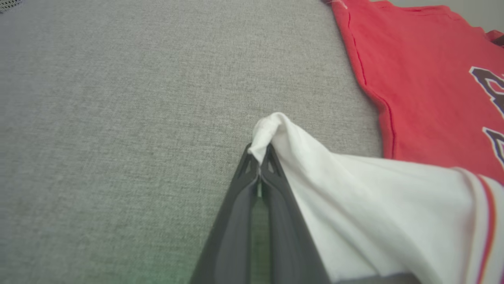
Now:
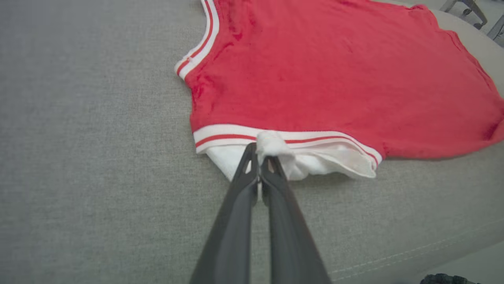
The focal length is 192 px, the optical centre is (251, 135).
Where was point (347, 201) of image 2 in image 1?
out of view
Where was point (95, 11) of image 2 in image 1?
[155, 30]
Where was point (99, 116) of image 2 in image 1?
[131, 242]
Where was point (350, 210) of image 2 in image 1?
out of view
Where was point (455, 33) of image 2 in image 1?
out of view
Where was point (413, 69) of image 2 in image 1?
out of view
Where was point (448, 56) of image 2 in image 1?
out of view
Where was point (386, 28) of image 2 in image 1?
out of view
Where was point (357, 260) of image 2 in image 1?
out of view
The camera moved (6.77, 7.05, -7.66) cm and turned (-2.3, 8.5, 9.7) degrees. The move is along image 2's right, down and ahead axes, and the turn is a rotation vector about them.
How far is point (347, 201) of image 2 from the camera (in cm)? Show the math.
Same point in image 1: out of view, so can't triangulate
Estimated depth ≈ 15.6 cm
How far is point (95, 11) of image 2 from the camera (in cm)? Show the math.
Same point in image 1: (155, 30)
Lens distortion: too large to triangulate
Estimated depth ≈ 22.2 cm
